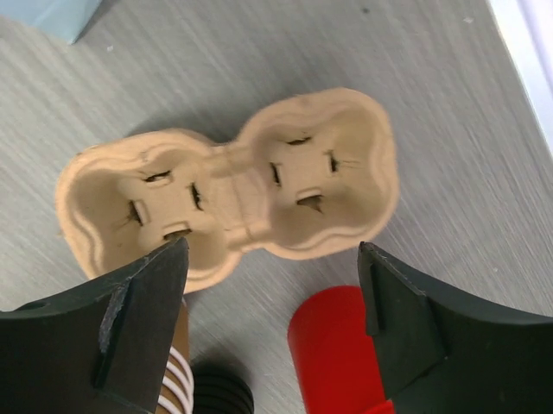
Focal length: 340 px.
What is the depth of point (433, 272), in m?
0.34
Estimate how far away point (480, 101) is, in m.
0.30
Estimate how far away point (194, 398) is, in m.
0.30
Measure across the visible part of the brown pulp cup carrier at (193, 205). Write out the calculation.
Actual span ≈ 21.6 cm
Opposite edges: (64, 237), (394, 157)
Span in the image = √((394 − 64)² + (237 − 157)²) = 340 px
